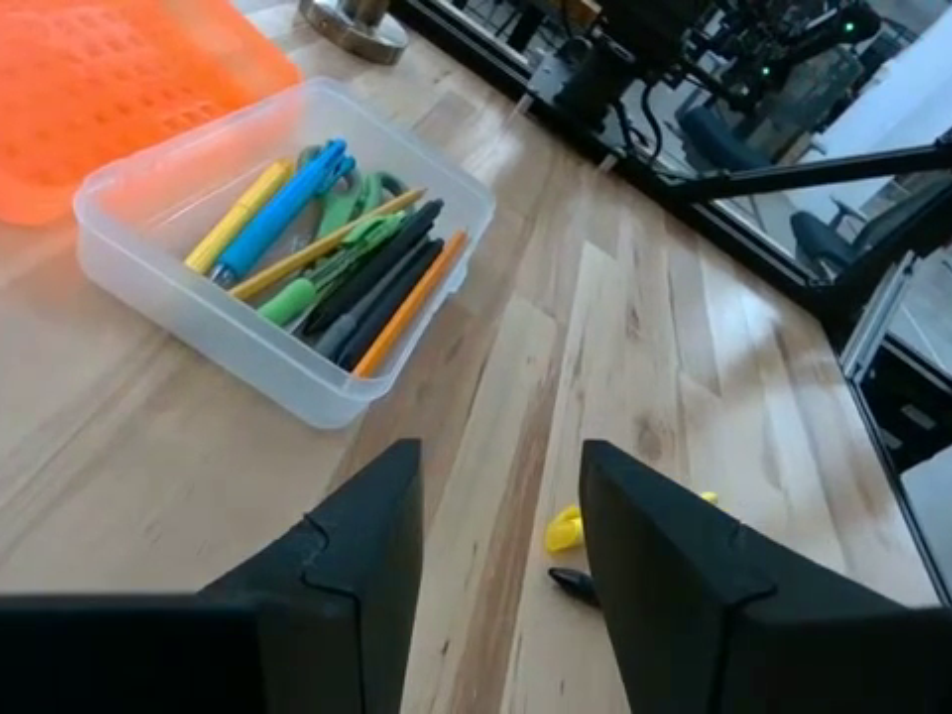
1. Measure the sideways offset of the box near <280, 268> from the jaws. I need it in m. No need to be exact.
0.09 metres left
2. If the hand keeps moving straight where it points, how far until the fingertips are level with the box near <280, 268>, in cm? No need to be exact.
19 centimetres
